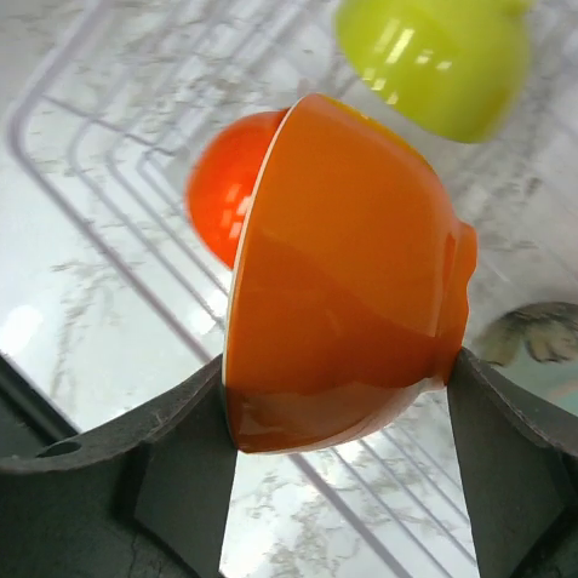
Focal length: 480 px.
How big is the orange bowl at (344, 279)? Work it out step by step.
Physical span: about 8.9 cm
Opposite edges: (324, 447), (379, 125)
Apparent span = sqrt((379 - 324)^2 + (447 - 125)^2) = 327 px
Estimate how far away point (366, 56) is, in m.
0.230
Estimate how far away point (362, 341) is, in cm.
11.1
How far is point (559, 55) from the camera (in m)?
0.311
